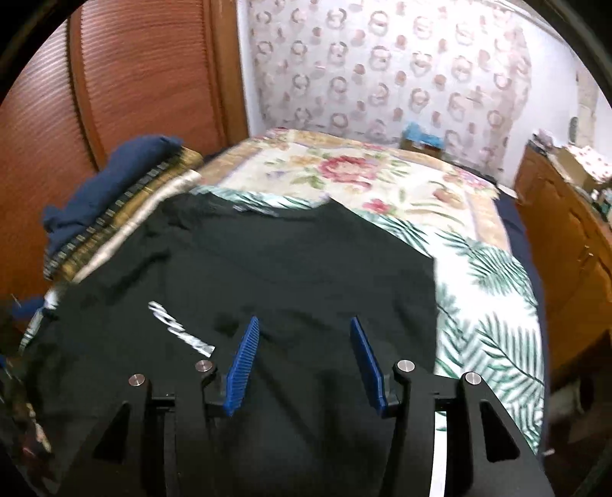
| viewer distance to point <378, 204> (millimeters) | 769 |
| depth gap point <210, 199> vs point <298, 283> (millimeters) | 95 |
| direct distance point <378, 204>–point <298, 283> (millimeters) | 650 |
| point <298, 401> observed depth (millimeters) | 141 |
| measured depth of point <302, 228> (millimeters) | 258 |
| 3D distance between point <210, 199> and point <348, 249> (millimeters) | 201 |
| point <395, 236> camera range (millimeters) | 254 |
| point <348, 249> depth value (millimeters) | 233 |
